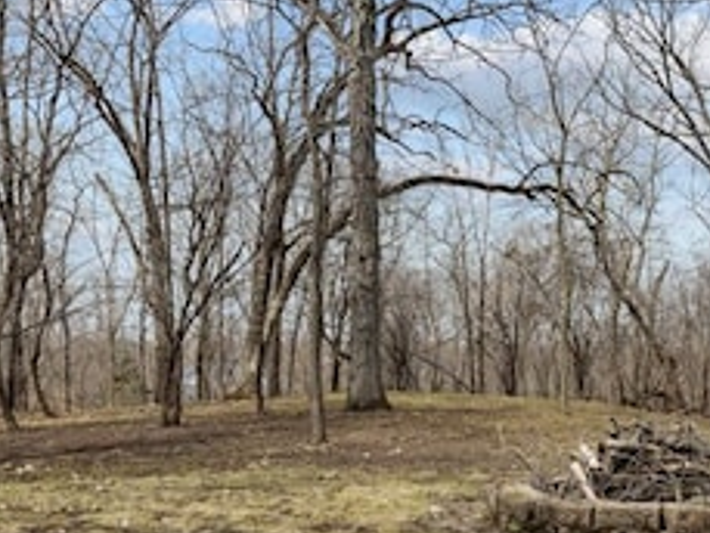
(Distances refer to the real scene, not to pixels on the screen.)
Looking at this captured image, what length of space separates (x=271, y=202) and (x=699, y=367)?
18387mm

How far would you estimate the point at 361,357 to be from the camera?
514 inches

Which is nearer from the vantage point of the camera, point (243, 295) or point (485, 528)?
point (485, 528)

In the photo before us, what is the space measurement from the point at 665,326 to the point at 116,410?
18.8 m

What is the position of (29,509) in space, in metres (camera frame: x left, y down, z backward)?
(2.09, 1.62, -6.76)

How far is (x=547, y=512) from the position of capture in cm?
589

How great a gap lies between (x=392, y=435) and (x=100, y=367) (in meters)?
35.5

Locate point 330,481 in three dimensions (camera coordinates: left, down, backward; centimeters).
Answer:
(17, 171, -775)

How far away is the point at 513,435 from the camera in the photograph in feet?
34.9

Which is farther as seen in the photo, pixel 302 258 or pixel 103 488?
pixel 302 258

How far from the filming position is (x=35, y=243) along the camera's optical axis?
54.4 feet

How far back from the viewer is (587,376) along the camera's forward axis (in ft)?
93.9

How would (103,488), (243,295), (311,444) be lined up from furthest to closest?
(243,295)
(311,444)
(103,488)

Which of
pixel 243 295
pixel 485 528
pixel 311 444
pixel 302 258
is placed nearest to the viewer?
pixel 485 528

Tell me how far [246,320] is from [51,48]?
1769 centimetres

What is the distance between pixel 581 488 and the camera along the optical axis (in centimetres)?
621

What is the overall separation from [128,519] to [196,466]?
8.05 feet

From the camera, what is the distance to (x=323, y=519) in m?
6.39

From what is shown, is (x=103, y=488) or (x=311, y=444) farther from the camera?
(x=311, y=444)

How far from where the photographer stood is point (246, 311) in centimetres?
3223

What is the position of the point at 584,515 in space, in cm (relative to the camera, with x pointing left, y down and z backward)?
(-140, 153, -576)

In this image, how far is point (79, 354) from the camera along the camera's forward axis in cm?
4638

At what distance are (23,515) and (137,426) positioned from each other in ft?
22.2
